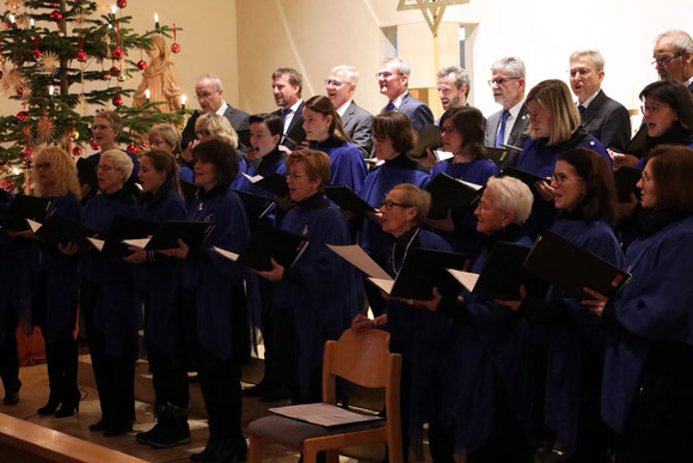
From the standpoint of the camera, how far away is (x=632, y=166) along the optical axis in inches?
168

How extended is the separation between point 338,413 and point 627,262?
4.36ft

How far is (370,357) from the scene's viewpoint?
419 cm

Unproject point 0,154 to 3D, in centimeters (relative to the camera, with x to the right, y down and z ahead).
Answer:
(-260, -57, 779)

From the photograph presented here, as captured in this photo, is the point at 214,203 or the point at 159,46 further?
the point at 159,46

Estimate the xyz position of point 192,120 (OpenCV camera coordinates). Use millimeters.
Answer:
(-1054, -763, 7125)

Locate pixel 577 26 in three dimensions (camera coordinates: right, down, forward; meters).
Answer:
(1.88, -1.66, 8.46)

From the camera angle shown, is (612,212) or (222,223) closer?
(612,212)

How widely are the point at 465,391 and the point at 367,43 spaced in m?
6.79

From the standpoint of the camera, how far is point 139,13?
36.9 ft

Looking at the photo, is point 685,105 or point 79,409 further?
point 79,409

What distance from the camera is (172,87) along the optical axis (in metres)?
10.0

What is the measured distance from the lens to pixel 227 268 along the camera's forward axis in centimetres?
509

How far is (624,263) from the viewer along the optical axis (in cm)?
366

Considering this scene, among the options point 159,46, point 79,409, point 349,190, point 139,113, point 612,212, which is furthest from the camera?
point 159,46

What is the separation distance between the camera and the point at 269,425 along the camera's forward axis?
4113mm

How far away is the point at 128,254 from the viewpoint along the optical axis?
547cm

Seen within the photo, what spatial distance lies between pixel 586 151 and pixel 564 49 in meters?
5.04

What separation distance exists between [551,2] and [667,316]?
226 inches

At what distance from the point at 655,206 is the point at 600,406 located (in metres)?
0.81

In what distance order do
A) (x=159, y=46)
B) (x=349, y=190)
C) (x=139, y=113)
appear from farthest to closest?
(x=159, y=46), (x=139, y=113), (x=349, y=190)

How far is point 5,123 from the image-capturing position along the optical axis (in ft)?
25.8

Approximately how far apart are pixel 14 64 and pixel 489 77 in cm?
400
